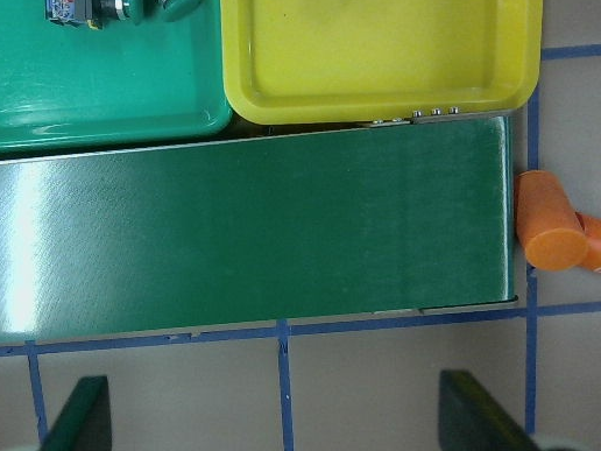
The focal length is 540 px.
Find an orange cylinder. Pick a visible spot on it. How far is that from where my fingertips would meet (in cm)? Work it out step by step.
Where the fingertips would meet: pixel (270, 385), depth ≈ 16.0 cm
Orange cylinder: pixel (552, 239), depth ≈ 42.5 cm
Forward = object depth - fingertip depth = 42.5 - 16.0 = 26.5 cm
Right of the fingertips ≈ 24.1 cm
Down from the fingertips ≈ -1.9 cm
Total distance = sqrt(forward^2 + right^2 + down^2) = sqrt(26.5^2 + 24.1^2 + (-1.9)^2) = 35.9 cm
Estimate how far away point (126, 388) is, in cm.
53.0
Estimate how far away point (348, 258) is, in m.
0.43
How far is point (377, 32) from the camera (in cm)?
47.5
